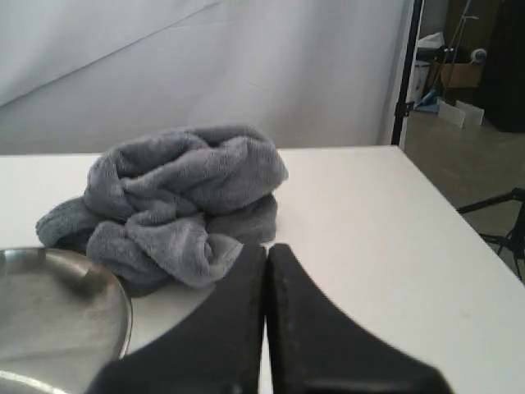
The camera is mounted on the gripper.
the stainless-steel plate at <66, 308>–the towel at <172, 203> distance	0.133 meters
nearer of the stainless-steel plate and the dark stand pole at <404, 108>	The stainless-steel plate
the towel length estimate	0.252 meters
